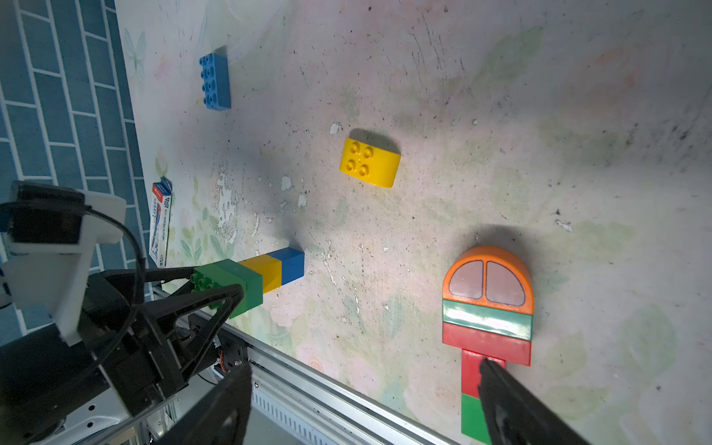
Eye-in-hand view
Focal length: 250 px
(1) Distance of the blue brick at 291,264 from the gripper fingertips, in centimeters? Answer in a sentence.
Solution: The separation between the fingertips and the blue brick at 291,264 measures 23.4 centimeters.
